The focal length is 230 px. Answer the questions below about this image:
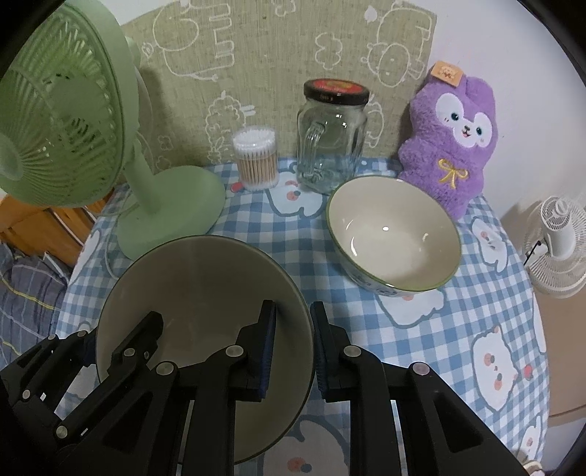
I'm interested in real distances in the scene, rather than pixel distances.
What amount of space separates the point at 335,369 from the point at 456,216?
0.983 ft

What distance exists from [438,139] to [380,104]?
0.100 meters

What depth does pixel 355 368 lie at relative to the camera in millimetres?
68

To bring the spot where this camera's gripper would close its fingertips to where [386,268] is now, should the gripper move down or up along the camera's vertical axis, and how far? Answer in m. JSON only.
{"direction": "up", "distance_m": 0.021}

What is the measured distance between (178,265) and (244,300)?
0.155ft

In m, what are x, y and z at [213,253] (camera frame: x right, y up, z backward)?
(-0.045, -0.001, -0.127)

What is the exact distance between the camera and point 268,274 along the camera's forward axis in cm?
11.6

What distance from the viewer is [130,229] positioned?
238 mm

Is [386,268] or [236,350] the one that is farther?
[386,268]

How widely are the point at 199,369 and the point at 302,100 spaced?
313 mm

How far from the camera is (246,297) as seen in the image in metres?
0.130

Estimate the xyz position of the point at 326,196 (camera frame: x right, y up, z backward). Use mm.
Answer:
(45, 71, -284)

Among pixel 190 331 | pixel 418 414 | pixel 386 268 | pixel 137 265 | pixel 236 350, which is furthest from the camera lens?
pixel 386 268

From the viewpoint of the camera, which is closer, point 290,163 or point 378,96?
point 378,96

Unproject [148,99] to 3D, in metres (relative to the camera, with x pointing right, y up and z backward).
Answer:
(-0.205, 0.219, -0.219)

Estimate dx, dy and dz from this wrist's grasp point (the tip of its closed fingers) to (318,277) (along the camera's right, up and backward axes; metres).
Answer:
(0.026, 0.011, -0.091)

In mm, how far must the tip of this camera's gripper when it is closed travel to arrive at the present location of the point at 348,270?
69

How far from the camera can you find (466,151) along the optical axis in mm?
194

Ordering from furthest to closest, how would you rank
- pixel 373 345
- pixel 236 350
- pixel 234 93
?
pixel 234 93, pixel 373 345, pixel 236 350

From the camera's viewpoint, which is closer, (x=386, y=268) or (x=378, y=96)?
(x=386, y=268)

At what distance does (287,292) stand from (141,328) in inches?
3.63

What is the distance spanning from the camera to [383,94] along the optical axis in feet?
0.788

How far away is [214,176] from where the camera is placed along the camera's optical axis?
11.58 inches

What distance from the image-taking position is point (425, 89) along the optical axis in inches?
7.83

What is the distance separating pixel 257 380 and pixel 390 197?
0.668 ft

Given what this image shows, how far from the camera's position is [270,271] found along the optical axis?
0.377 ft

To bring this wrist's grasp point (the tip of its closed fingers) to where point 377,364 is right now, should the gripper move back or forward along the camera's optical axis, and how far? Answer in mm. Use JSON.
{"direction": "back", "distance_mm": 62}
